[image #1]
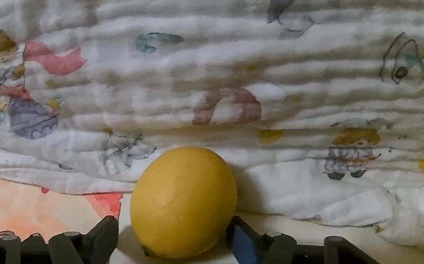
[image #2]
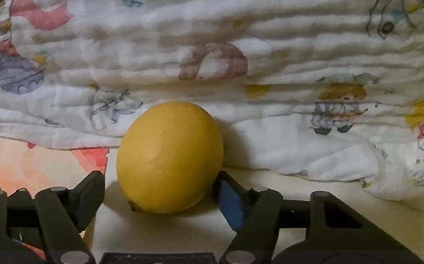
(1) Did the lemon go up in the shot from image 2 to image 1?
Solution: no
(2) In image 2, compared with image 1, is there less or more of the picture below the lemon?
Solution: more
